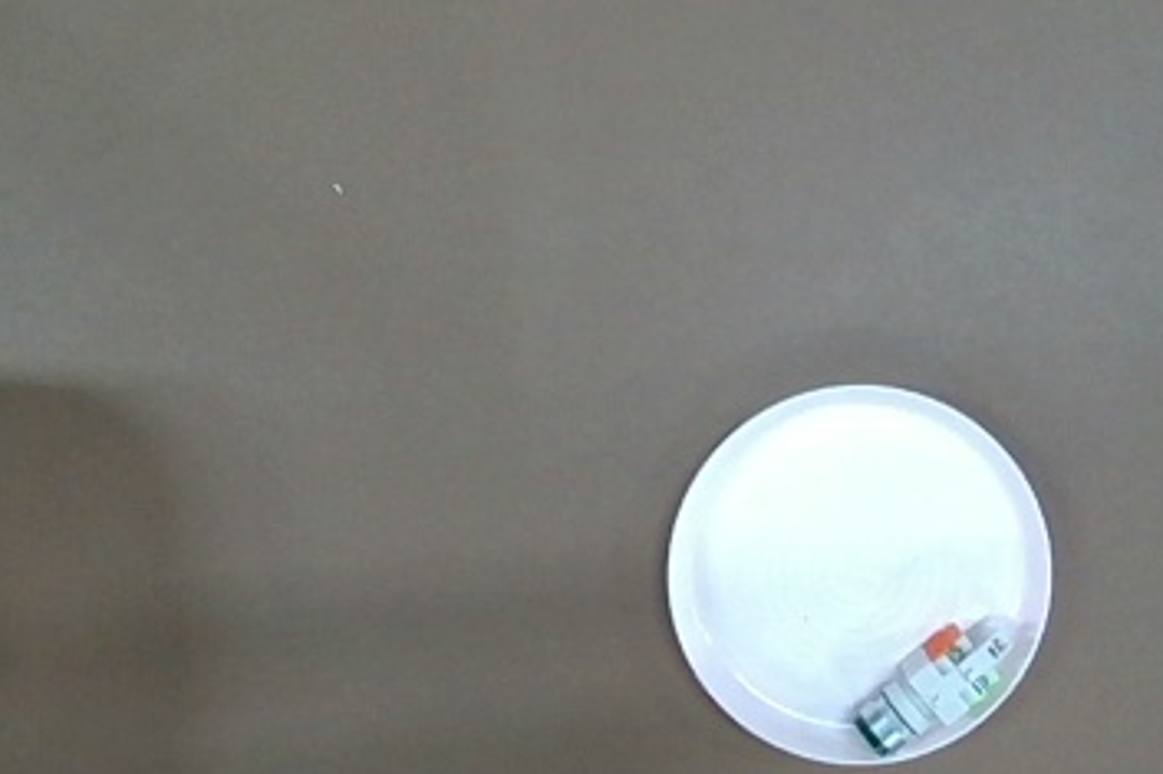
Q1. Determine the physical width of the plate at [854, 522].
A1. Something like 18 centimetres.

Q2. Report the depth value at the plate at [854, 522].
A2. About 63 centimetres.

